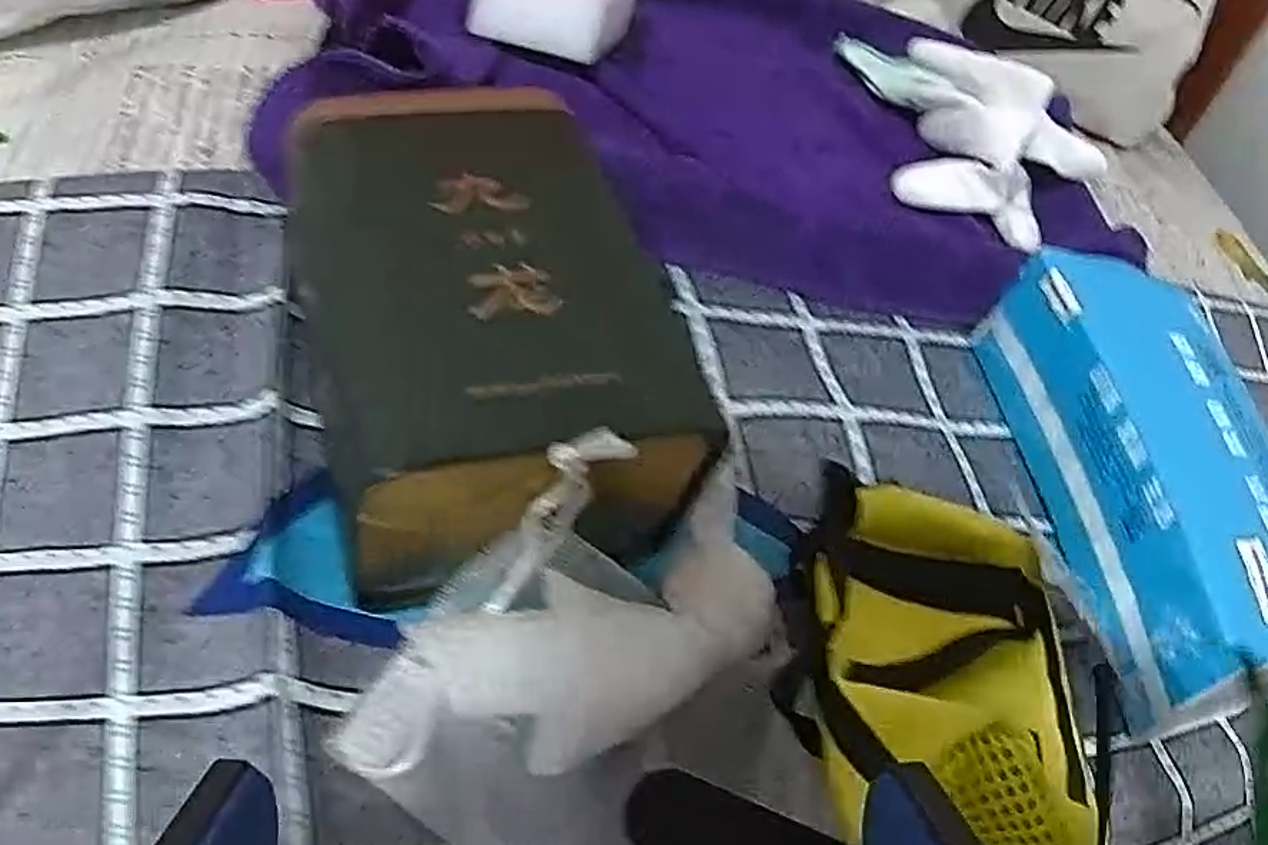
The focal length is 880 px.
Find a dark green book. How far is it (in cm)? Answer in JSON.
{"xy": [485, 305], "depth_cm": 17.6}
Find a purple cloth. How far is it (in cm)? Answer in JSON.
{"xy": [731, 130], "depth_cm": 32.9}
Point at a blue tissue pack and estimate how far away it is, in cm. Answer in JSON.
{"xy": [1184, 531], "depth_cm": 20.5}
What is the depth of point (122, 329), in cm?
21.9
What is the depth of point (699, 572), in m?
0.206
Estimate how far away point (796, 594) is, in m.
0.219
